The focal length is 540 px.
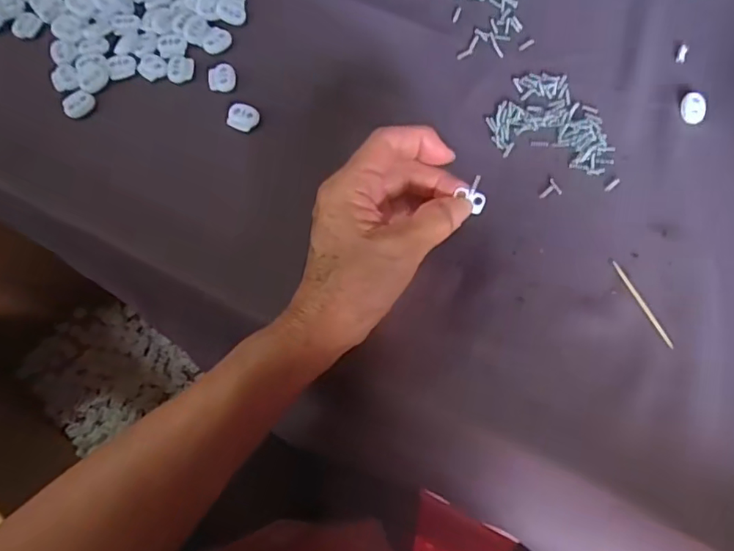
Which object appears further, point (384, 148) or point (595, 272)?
point (595, 272)

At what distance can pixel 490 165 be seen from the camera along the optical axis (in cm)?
37.2

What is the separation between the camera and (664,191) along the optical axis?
357 millimetres

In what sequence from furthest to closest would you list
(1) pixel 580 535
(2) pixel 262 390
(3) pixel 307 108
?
1. (3) pixel 307 108
2. (1) pixel 580 535
3. (2) pixel 262 390

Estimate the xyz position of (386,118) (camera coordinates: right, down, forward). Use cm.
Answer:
(1.4, -11.3, 39.5)

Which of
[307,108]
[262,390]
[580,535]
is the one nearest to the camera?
[262,390]

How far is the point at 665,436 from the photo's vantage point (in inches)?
11.68

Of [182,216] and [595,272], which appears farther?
[182,216]

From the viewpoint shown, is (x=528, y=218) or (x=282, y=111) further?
(x=282, y=111)

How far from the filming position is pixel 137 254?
0.405m

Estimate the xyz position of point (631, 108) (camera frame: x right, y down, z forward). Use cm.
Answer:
(18.6, -11.7, 38.3)

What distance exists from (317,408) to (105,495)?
0.137m

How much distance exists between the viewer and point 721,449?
294mm

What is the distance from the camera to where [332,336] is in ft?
0.932

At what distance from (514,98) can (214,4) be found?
0.788 ft

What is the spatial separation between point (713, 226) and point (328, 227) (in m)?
0.247

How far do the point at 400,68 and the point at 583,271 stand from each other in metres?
0.200

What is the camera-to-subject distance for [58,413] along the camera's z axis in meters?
0.833

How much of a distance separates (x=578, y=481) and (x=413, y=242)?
16.7 cm

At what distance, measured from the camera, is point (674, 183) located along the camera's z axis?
1.178 ft

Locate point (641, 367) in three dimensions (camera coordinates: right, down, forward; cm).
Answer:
(16.1, 5.4, 31.4)

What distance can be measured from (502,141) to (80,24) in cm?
33.2

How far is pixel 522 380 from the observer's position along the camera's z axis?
1.035 feet
